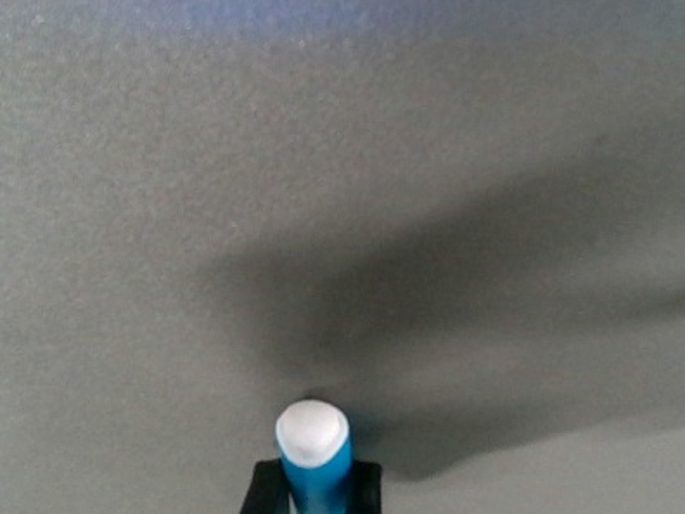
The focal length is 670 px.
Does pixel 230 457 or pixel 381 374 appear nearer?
pixel 381 374

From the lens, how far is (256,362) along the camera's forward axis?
0.13m

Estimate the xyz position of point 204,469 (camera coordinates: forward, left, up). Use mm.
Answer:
(164, 34, -53)

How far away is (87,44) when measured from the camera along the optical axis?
0.289ft

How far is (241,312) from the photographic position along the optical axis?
12.3cm

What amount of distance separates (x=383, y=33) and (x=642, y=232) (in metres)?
0.05

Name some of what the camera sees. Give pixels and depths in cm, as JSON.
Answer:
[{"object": "blue marker", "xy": [313, 501], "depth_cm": 14.6}]

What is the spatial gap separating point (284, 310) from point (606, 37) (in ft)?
0.23

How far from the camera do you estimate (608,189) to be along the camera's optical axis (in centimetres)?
9.9

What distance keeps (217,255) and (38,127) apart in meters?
0.03

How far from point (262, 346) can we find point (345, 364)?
0.02 m

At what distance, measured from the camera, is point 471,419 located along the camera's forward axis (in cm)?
14.2

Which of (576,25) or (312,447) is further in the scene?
(312,447)

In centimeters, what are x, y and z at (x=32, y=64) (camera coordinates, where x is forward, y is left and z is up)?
(9.1, 4.2, 2.6)

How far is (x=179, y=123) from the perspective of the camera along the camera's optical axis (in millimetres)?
96

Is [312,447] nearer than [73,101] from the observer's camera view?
No

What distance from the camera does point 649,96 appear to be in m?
0.09

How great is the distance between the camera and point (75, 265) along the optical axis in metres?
0.12
